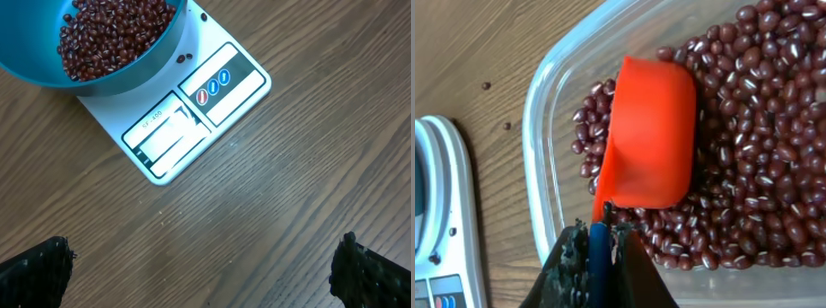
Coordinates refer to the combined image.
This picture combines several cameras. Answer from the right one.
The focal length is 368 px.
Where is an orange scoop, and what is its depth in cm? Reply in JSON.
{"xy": [648, 132], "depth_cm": 13.0}
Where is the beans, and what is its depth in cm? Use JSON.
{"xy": [818, 116], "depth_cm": 12.2}
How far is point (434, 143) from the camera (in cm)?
33.4
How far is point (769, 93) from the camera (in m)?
0.135
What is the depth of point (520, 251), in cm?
28.7
